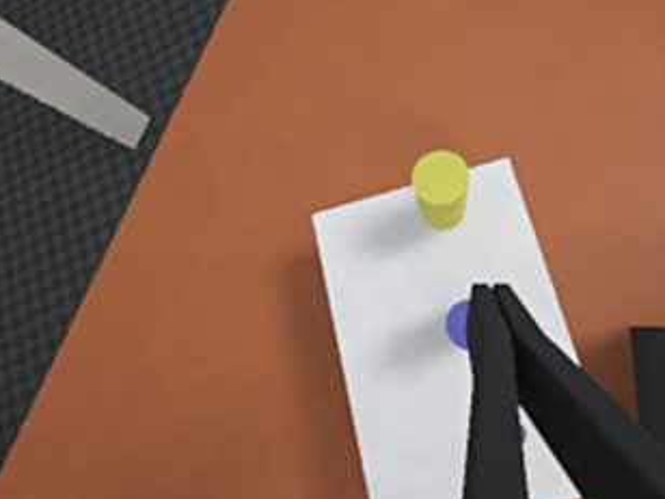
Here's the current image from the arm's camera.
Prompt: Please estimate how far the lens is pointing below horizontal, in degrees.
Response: 71

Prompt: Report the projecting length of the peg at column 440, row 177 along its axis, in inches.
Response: 2.0

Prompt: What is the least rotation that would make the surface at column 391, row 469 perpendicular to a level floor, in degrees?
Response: 90

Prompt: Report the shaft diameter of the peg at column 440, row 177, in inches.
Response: 0.9

